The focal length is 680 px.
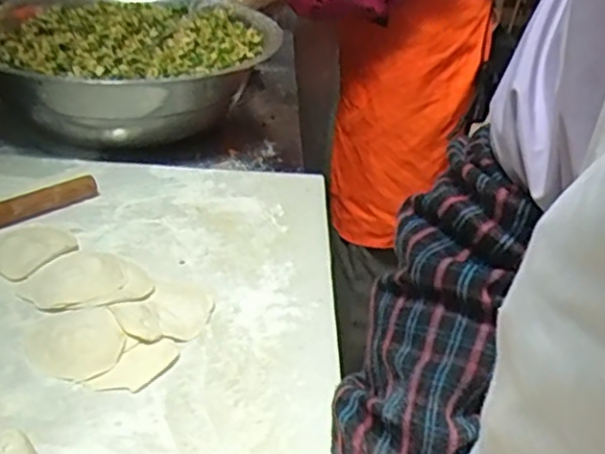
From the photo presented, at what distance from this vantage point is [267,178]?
0.91 metres

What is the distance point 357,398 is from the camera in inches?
13.66

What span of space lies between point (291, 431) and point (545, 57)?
35.4 cm

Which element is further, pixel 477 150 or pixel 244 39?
pixel 244 39

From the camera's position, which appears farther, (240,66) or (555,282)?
(240,66)

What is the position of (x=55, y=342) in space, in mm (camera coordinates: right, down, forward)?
(-216, 101, 588)

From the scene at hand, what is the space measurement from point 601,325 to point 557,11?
7.71 inches

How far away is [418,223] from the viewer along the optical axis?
1.218 ft

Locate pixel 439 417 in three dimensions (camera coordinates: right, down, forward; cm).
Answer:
(6.3, 8.7, 31.4)

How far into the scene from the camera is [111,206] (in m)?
0.81

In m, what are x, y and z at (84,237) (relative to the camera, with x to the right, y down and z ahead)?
(-0.241, 0.012, 0.741)

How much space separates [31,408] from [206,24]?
2.315 feet

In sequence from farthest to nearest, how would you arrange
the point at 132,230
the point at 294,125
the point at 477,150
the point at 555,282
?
the point at 294,125 > the point at 132,230 > the point at 477,150 > the point at 555,282

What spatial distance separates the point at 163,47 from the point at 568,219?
0.91 metres

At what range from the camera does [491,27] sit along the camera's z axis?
118.9cm

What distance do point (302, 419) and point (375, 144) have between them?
75.5cm

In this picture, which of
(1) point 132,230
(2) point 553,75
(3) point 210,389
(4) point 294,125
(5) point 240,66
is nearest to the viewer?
(2) point 553,75

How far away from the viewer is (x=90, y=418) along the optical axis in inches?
21.08

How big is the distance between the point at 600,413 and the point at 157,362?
1.573 ft

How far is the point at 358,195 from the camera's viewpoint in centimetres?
130.1

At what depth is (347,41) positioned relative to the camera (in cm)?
118.3

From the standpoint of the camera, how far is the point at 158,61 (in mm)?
922

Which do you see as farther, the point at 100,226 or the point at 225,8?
the point at 225,8
